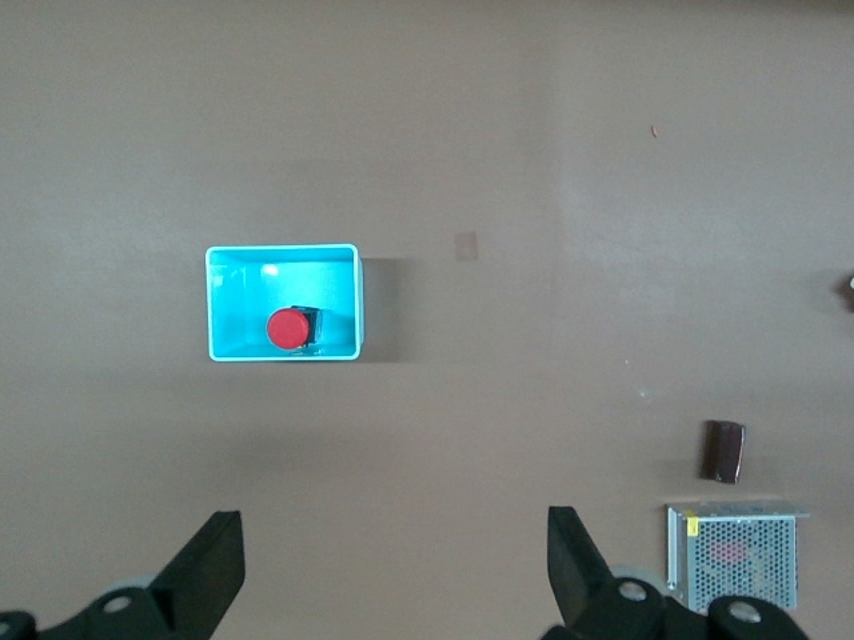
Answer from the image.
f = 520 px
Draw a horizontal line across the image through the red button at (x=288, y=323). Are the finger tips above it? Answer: No.
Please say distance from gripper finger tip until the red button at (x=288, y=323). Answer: 33.4cm.
